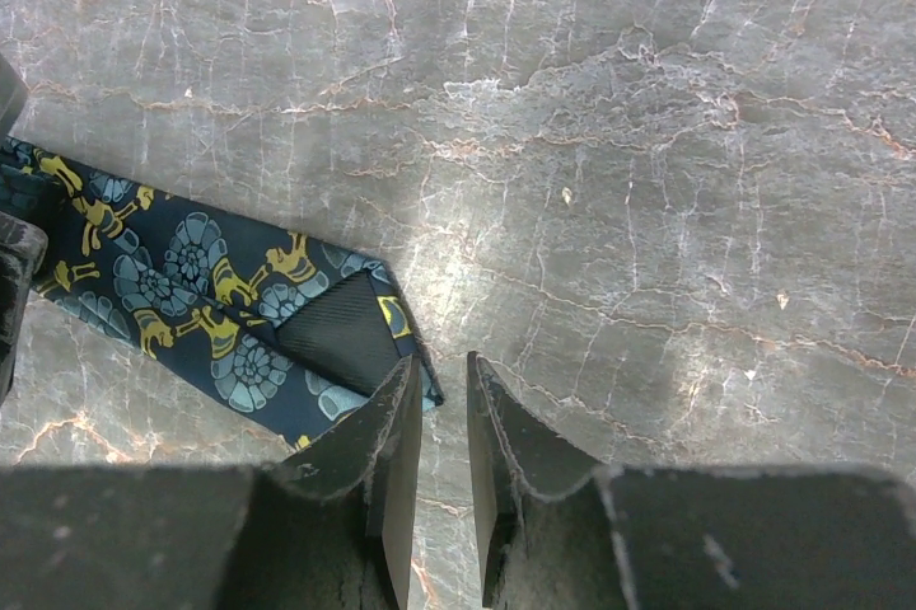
### gripper pushed 0.03 metres where it points... still short of the patterned cloth at (191, 280)?
yep

### Does reaching the patterned cloth at (191, 280) mean moving the hand left or right?
left

